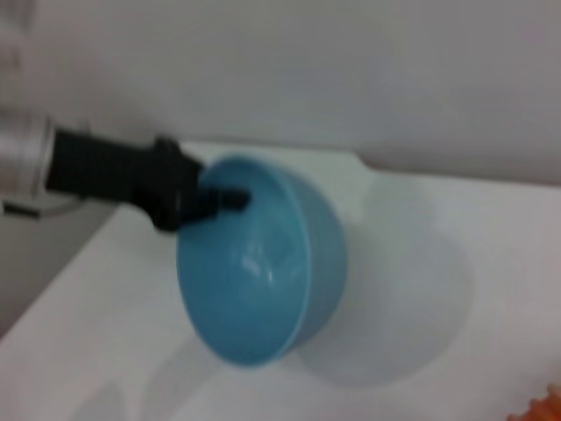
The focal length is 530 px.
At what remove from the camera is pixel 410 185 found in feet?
1.834

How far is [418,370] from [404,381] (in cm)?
1.4

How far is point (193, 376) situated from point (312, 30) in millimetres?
342

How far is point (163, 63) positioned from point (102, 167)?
0.268m

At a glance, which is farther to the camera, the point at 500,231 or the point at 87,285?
the point at 87,285

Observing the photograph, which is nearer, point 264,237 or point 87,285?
point 264,237

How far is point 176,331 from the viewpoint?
1.868 feet

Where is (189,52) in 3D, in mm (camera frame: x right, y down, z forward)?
(-105, -173, 577)

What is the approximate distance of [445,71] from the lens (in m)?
0.436

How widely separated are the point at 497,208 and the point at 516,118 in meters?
0.086

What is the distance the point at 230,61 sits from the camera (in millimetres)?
561

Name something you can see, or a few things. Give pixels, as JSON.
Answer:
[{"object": "blue bowl", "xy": [264, 290]}]

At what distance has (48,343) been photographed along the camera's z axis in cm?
68.0

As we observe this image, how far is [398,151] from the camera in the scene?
568 millimetres

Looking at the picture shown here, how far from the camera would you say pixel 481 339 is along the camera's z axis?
421 mm

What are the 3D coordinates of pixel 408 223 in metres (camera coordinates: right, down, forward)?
(0.121, 0.011, 0.528)

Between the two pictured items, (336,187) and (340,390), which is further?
(336,187)

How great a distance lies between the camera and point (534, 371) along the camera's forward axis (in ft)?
1.258
